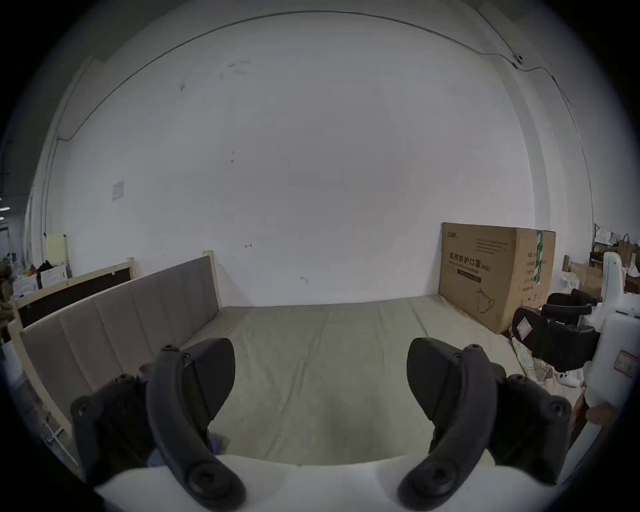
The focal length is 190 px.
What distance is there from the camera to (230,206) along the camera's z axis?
3.455 ft

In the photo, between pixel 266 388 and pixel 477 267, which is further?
pixel 477 267

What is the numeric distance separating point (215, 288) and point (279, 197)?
27.56 inches

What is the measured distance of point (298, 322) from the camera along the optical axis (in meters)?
0.93

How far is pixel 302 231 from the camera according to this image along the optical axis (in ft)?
3.57

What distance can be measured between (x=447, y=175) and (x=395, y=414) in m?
1.35

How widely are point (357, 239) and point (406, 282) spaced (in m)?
0.44

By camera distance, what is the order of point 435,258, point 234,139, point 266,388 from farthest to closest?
point 435,258
point 234,139
point 266,388

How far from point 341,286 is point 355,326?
324 millimetres

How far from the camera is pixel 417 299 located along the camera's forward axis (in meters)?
1.10

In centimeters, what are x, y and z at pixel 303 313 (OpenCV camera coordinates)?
(-9.8, 31.9, 104.3)

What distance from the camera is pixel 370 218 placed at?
1.08 meters

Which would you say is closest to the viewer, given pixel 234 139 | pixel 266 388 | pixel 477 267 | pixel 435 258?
pixel 266 388

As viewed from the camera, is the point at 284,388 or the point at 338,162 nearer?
the point at 284,388

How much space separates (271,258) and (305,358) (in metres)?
0.64

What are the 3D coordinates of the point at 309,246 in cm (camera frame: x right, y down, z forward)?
(-6.5, -6.3, 110.1)

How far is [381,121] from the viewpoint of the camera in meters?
0.97

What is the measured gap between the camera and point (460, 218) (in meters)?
1.06

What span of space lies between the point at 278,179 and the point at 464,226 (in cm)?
111.3

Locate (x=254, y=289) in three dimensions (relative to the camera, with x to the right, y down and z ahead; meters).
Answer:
(-0.415, 0.207, 1.139)

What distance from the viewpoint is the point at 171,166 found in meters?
0.99

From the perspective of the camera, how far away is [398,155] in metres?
1.01
